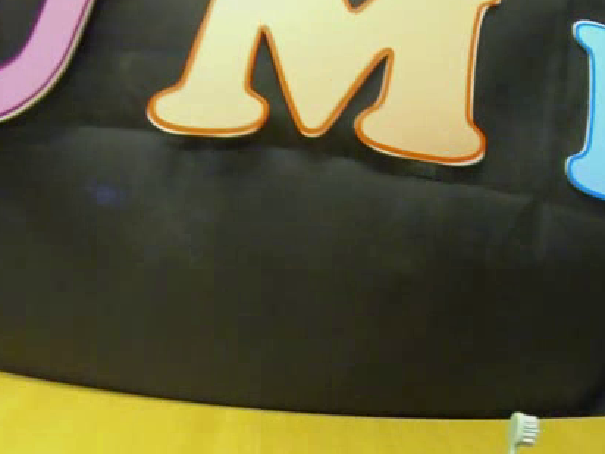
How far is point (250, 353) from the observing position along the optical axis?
1.577 feet

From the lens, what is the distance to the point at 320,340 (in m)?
0.484

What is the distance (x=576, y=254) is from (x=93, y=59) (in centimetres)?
60.8

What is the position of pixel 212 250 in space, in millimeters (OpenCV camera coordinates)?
(-91, 24, 467)

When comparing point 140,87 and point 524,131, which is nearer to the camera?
point 140,87

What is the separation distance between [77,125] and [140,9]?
152 mm

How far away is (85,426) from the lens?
1.305ft

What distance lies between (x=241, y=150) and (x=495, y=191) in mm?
275

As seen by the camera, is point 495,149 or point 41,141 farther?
point 495,149

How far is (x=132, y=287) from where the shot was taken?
464 millimetres

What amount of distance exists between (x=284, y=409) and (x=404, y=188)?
11.98 inches

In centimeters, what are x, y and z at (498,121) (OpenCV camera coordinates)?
(21.2, -14.4, 49.0)

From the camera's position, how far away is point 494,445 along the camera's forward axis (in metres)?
0.422

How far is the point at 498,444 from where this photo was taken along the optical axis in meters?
0.426

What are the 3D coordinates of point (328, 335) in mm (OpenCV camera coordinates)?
(26, 130, 485)

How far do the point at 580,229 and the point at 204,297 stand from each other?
1.461 ft

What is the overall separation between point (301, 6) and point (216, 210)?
10.25 inches

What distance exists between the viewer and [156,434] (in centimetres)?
40.5

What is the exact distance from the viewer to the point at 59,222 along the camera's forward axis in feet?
1.480

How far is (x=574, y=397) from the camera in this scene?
0.522m

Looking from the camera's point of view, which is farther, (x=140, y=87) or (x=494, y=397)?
(x=494, y=397)
